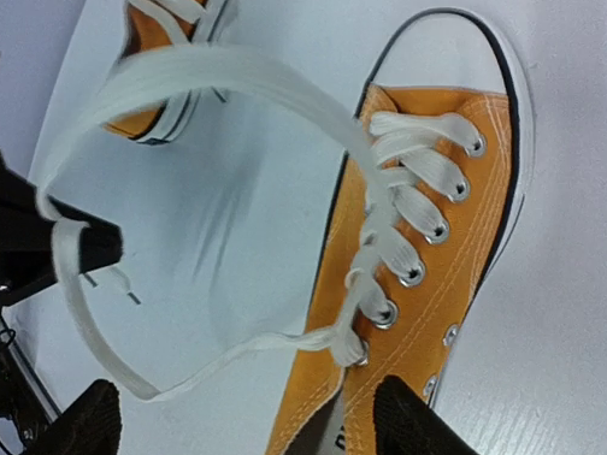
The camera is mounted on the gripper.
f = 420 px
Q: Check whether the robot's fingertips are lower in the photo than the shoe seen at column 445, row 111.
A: yep
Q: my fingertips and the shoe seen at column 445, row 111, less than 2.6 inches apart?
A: nope
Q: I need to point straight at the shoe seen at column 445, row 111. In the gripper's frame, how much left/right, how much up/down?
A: 2.8 inches right; 2.0 inches up
